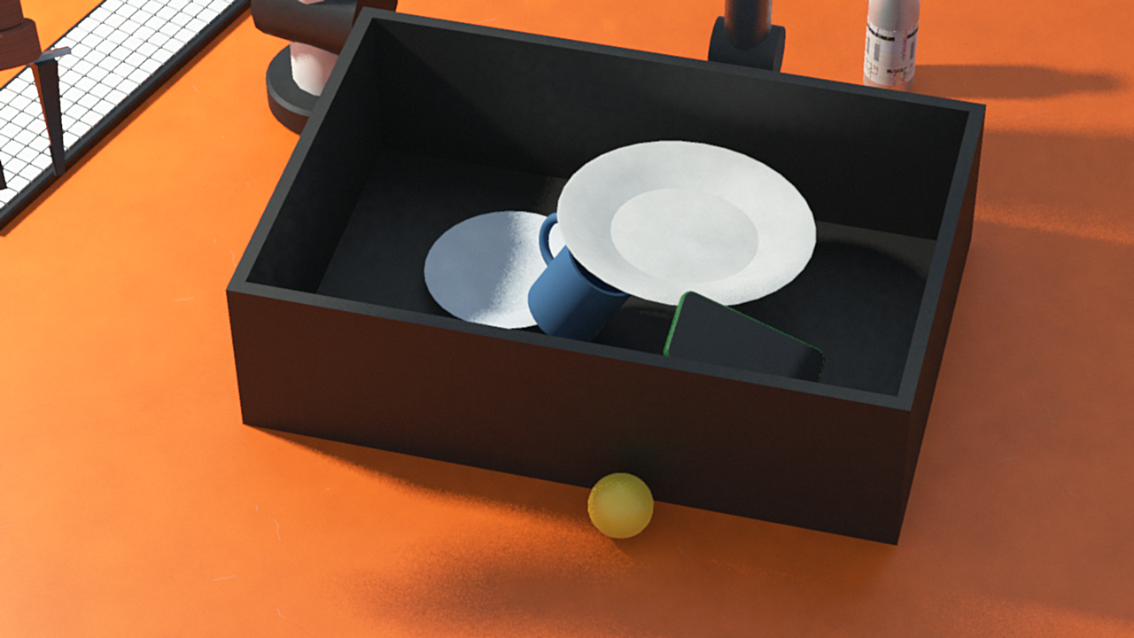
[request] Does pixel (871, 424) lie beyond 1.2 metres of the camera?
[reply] yep
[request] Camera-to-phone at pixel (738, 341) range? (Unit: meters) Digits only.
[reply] 2.67
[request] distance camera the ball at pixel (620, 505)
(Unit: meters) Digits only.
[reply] 2.60
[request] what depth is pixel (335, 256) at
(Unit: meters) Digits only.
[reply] 2.90
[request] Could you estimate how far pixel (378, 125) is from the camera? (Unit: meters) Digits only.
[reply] 2.98
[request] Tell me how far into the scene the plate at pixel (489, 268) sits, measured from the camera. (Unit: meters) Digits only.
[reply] 2.88
